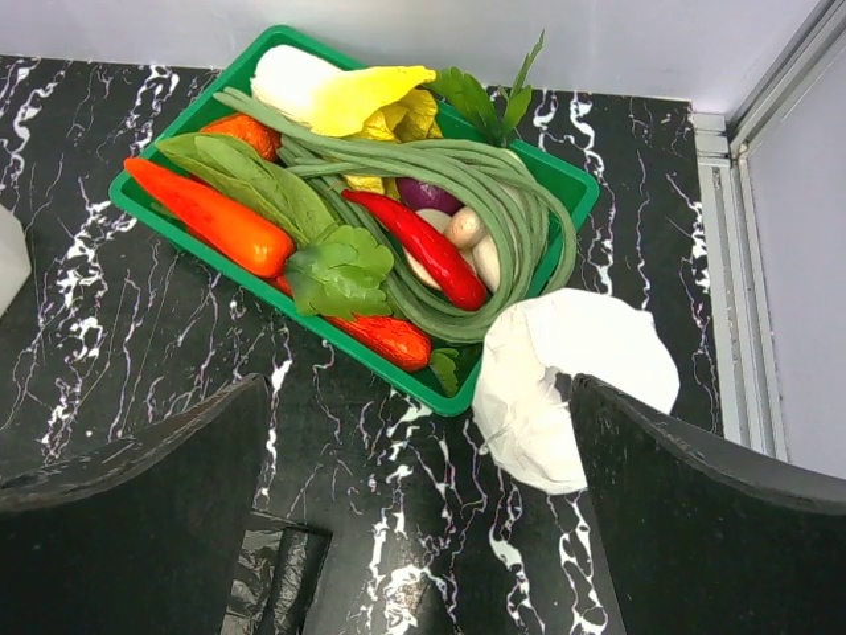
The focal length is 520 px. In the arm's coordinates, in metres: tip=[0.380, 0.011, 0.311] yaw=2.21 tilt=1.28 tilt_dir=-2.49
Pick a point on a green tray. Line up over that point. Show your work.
Green tray: pixel (571, 184)
Spot straight below the gripper: (435, 493)
Error right in the picture ≈ 0.123 m
Error up in the picture ≈ 0.253 m
Picture right, in the arm's axes = (cos(yaw), sin(yaw)) = (cos(2.21), sin(2.21)) = (-0.597, 0.803)
Picture up, in the arm's axes = (-sin(yaw), cos(yaw)) = (-0.803, -0.597)
Move = error right × picture right + error up × picture up = 0.123 × (-0.597, 0.803) + 0.253 × (-0.803, -0.597) = (-0.277, -0.052) m
Target = tip + move = (0.380, 0.011) + (-0.277, -0.052) = (0.103, -0.041) m
Length of the move = √((-0.277)² + (-0.052)²) = 0.282 m
Lined up to begin with (within 0.02 m)? 0.282 ≥ 0.02, so no
